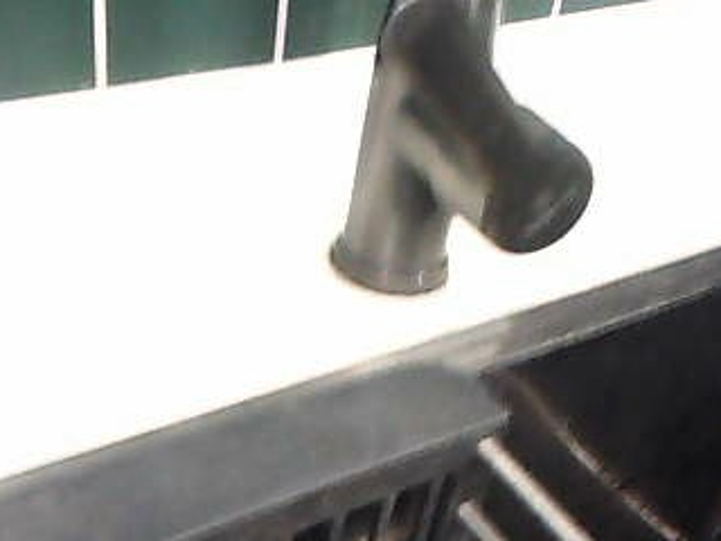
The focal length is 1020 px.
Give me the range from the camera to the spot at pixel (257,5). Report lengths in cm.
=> 39.7
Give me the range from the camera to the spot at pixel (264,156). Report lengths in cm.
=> 42.3
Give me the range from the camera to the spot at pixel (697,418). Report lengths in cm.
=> 48.1
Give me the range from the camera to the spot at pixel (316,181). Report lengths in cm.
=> 44.5
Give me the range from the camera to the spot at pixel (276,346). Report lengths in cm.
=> 35.9
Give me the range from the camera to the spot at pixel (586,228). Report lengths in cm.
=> 46.2
